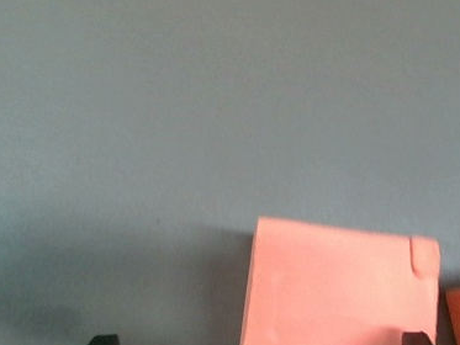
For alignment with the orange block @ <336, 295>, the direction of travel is right.
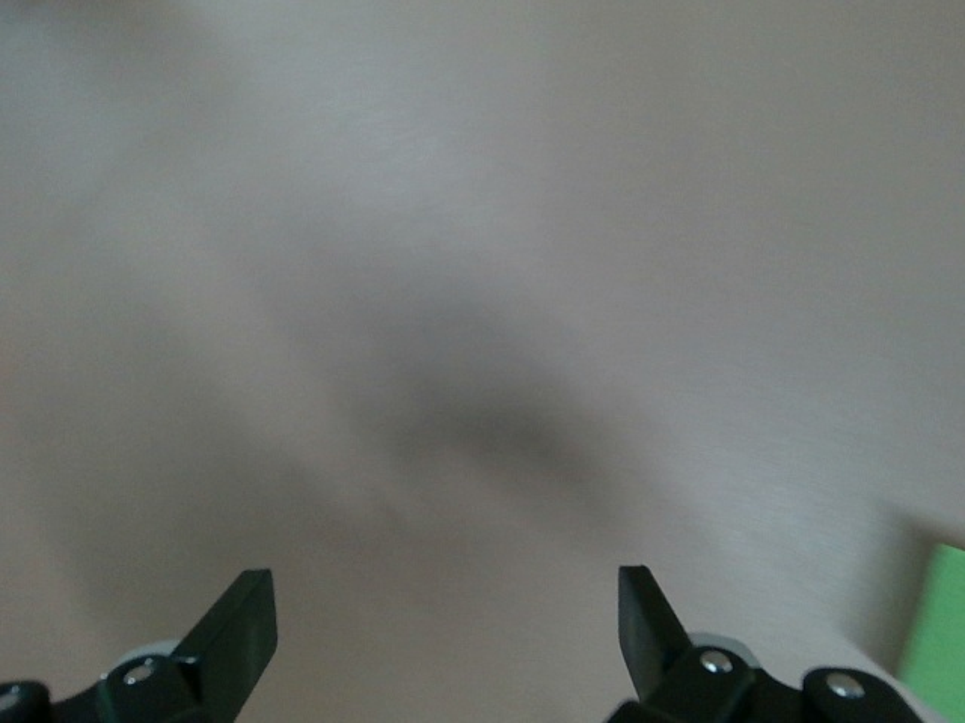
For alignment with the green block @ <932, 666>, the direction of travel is right.
